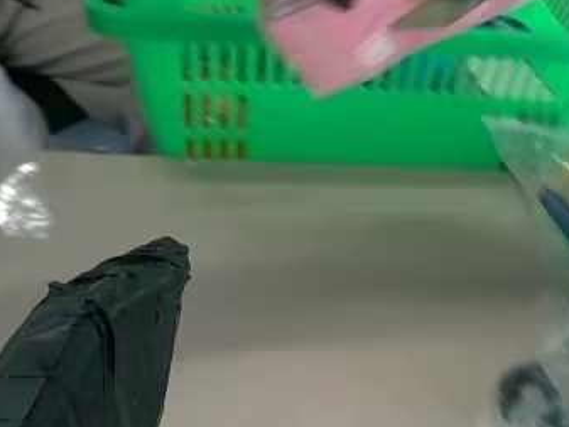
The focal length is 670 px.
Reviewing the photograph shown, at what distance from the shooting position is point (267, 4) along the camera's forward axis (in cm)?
32.4

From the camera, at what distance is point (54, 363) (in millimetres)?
66

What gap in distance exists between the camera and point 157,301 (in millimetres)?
89

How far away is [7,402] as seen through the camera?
6.3 centimetres

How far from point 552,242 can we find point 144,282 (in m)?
0.394

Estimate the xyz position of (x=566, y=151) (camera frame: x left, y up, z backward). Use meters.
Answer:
(-0.183, 0.040, -0.416)

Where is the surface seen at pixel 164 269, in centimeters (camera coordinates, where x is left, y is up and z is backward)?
(1.6, -0.8, -9.4)

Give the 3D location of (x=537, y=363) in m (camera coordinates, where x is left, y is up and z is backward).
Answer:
(-0.118, -0.070, -0.298)

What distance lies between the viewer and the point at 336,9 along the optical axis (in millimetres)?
313

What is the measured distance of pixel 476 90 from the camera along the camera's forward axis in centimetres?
46.4

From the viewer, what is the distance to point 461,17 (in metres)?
0.316

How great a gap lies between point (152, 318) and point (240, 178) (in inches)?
15.42

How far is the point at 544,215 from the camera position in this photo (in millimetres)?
427

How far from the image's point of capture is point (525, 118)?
0.475 metres
